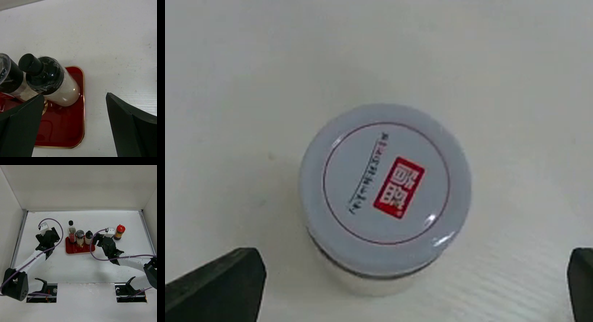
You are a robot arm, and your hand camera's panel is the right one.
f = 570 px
Q1. From this vantage point, how far off is the grey-lidded jar at <386, 187>?
A1. 8 inches.

Q2. Quick one: is the grey-lidded jar at <386, 187> under 1.1 inches wide? Yes or no?
A2. No.

